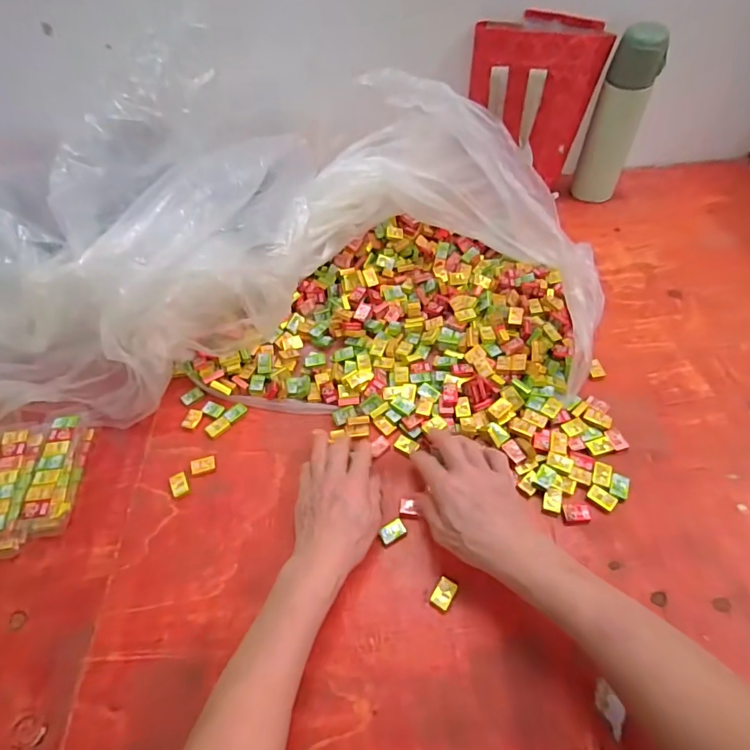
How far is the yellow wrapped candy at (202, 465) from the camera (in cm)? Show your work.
Edges: (190, 469), (216, 462)
Physical size ≈ 3.0 cm
Size in the image = √((216 − 190)² + (469 − 462)²) = 27 px
Focal length ≈ 460 px
Depth = focal length × physical size / size in the image = 460 × 3.0 / 27 = 51.1 cm
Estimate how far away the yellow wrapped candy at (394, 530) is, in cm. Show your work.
Edges: (380, 539), (404, 524)
Physical size ≈ 2.8 cm
Size in the image = √((404 − 380)² + (539 − 524)²) = 28 px
Depth = focal length × physical size / size in the image = 460 × 2.8 / 28 = 46.0 cm
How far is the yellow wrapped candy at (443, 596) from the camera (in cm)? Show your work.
Edges: (451, 580), (435, 608)
Physical size ≈ 2.9 cm
Size in the image = √((451 − 435)² + (608 − 580)²) = 32 px
Depth = focal length × physical size / size in the image = 460 × 2.9 / 32 = 41.7 cm
